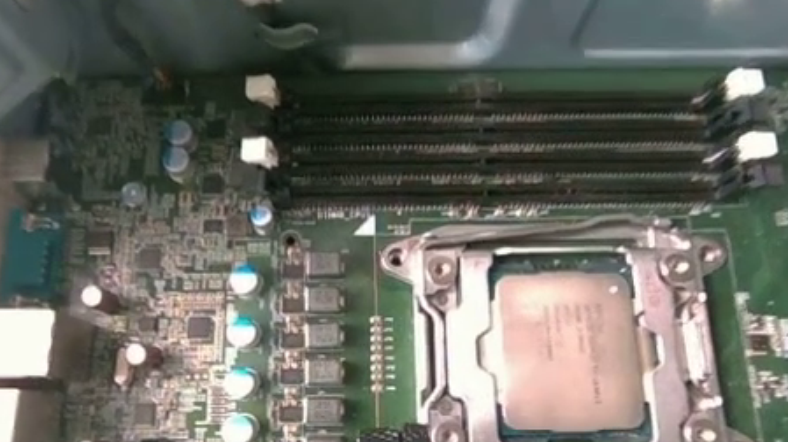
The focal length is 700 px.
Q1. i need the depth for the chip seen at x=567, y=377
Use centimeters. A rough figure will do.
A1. 19 centimeters

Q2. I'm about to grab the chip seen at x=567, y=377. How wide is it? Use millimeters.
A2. 38 millimeters

